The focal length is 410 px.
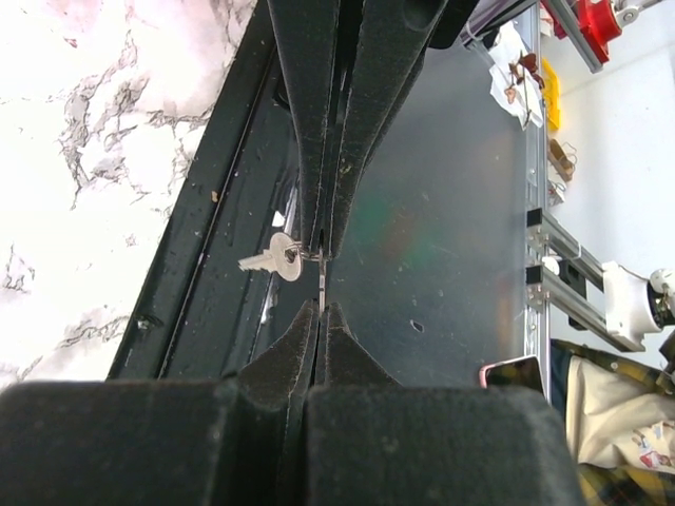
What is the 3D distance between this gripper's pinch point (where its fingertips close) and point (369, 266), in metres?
0.303

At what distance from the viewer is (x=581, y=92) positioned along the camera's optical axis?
270.4 cm

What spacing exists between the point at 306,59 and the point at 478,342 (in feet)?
1.724

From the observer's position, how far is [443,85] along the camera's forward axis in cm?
62.7

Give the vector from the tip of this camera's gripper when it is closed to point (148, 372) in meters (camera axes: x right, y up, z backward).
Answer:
(-0.130, -0.063, -0.142)

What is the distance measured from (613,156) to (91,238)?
9.126ft

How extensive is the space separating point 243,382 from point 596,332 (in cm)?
90.7

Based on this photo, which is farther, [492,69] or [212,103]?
[492,69]

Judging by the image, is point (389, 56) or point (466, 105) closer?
point (389, 56)

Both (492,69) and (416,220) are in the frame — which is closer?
(416,220)

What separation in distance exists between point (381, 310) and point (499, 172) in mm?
385

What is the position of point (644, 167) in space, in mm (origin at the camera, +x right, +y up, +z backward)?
(1648, 492, -2209)

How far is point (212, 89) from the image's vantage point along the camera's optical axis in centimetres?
36.7

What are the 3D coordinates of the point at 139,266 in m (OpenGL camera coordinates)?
(-0.146, -0.006, -0.299)

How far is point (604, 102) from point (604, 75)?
0.224 metres

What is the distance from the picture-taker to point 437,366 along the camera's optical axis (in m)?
0.490

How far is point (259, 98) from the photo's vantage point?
1.316 feet

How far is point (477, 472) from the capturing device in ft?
0.098

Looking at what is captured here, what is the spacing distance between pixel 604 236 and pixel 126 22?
248.8 centimetres

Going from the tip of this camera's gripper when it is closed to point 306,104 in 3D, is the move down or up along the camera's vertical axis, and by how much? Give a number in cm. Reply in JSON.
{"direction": "up", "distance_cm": 5.7}

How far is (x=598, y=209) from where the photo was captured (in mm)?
2307

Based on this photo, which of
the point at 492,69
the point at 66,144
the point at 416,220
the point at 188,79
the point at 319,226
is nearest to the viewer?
the point at 319,226

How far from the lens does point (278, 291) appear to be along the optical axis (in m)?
0.369

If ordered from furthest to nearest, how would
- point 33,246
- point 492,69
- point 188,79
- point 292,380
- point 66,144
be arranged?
1. point 492,69
2. point 188,79
3. point 66,144
4. point 33,246
5. point 292,380

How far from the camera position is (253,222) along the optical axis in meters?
0.369

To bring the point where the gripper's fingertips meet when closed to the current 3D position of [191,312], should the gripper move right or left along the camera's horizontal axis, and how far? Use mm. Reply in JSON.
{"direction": "left", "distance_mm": 109}

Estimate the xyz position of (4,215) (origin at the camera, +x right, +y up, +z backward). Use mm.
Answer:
(-208, 26, -254)
